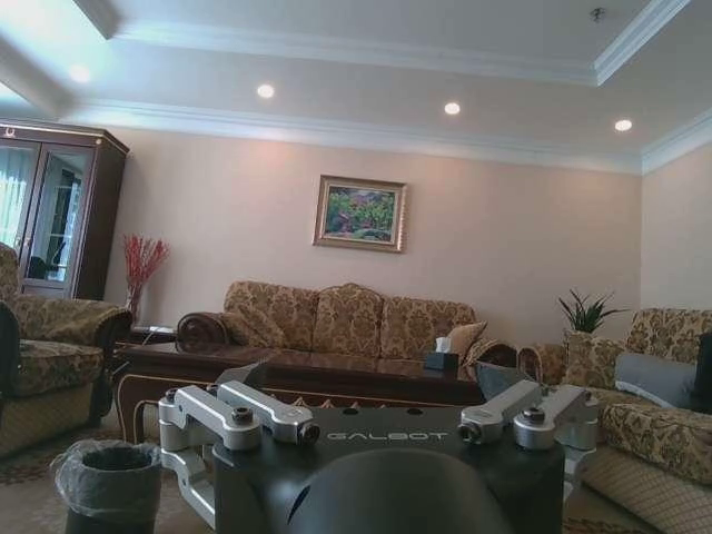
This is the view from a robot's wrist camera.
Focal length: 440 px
Operator: Kindly provide the distance between the point at (451, 314) and the point at (494, 146). In centimeters, please. Reply in plain English.
Robot: It's about 166 centimeters.
Operator: Kindly provide the distance between the point at (635, 253) and the point at (298, 257). In centimeters, please. Reply in plain English.
Robot: It's about 303 centimeters.
Operator: Kindly provide the distance between the point at (107, 234) and the point at (528, 157). In centimeters, please. Reply in plain English.
Robot: It's about 383 centimeters.
Operator: Which lies at a shorter distance from the camera: the point at (39, 461) or the point at (107, 234)? Reply in plain English.
Robot: Going with the point at (39, 461).
Operator: Is the point at (635, 253) nearer than 200 centimeters to the camera or not? Answer yes or no.
Robot: no
Operator: the depth at the point at (298, 257)? In centimeters, please. Reply in plain English.
Robot: Depth: 384 centimeters.
Operator: Could you estimate how far the point at (451, 314) is from the camera? In centimeters, please. Reply in plain English.
Robot: Maybe 349 centimeters.
